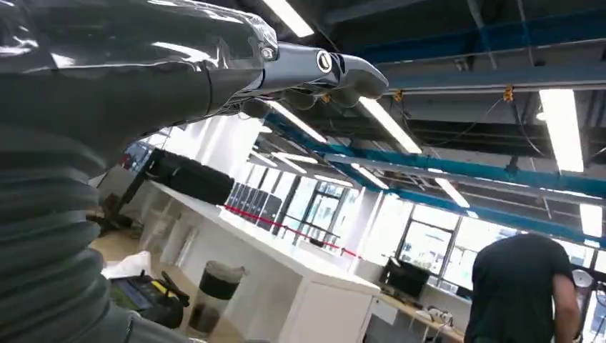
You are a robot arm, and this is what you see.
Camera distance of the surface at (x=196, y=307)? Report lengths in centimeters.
67 centimeters

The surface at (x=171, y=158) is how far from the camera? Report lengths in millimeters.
1055 millimeters

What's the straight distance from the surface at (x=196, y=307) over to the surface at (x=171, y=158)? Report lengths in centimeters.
56 centimeters

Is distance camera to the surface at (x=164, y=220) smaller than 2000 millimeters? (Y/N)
Y

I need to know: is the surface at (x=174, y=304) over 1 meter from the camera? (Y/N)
N

